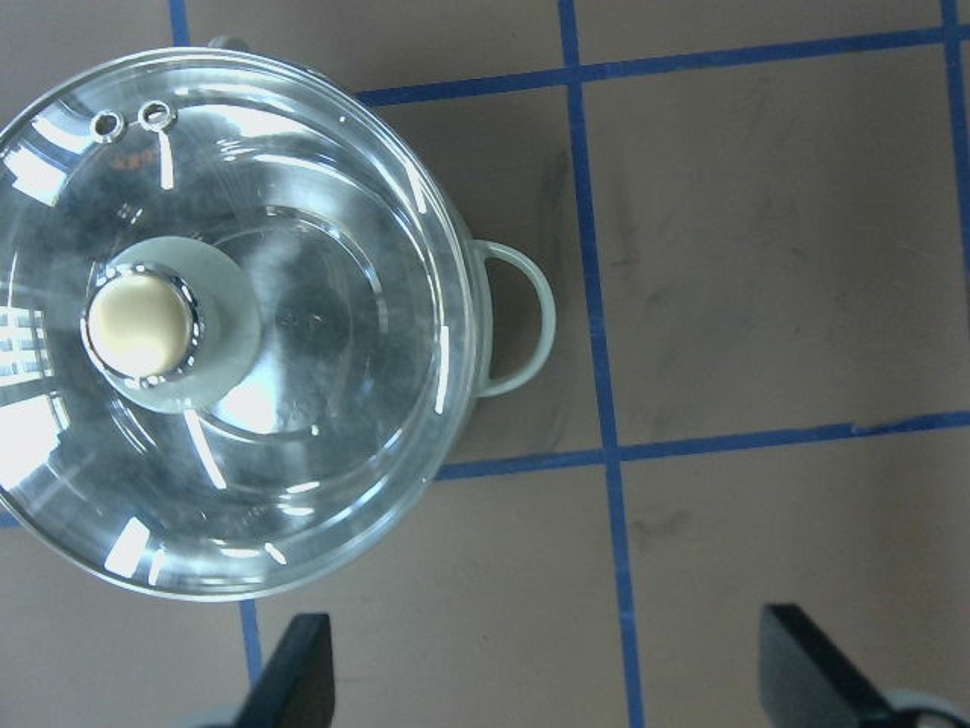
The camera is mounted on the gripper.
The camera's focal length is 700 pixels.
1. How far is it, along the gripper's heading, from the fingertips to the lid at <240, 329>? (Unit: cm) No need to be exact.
Looks like 12 cm.
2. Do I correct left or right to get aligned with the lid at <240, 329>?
Easy: left.
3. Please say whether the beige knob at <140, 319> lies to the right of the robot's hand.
No.
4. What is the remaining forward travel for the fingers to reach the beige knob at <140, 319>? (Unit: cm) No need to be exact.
Close to 10 cm.
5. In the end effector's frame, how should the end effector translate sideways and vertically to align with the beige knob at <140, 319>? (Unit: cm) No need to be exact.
It's 14 cm to the left and 7 cm up in the gripper's frame.
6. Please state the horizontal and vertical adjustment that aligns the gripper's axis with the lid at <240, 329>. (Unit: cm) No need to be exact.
The in-plane displacement from the gripper axis to the lid at <240, 329> amounts to 11 cm to the left and 6 cm up.
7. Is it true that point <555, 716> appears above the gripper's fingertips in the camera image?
No.
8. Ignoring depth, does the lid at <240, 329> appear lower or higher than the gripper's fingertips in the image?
The lid at <240, 329> is higher in the image.
